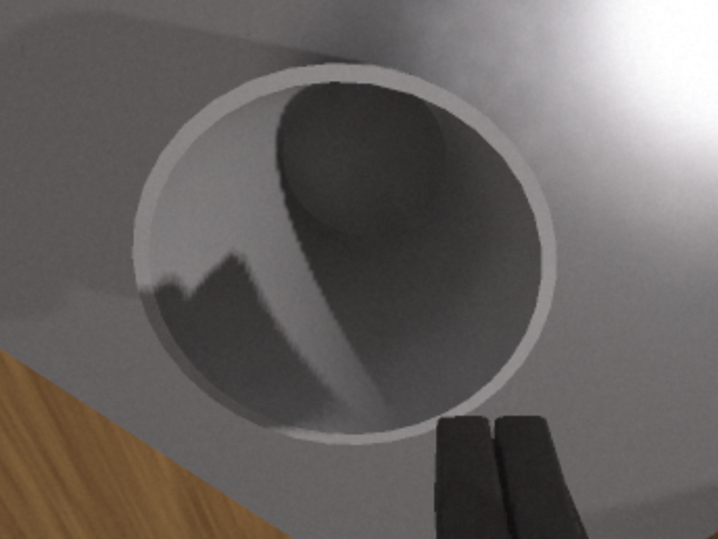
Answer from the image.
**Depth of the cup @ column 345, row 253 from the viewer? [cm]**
20.5 cm, roughly.

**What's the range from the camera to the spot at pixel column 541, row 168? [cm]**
About 20.6 cm from the camera.

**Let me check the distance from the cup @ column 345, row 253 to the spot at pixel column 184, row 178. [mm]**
About 82 mm apart.

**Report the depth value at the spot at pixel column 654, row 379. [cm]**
24.1 cm.

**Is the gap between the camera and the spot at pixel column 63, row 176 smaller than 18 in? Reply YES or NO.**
YES

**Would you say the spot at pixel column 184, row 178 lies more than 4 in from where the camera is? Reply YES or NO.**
YES

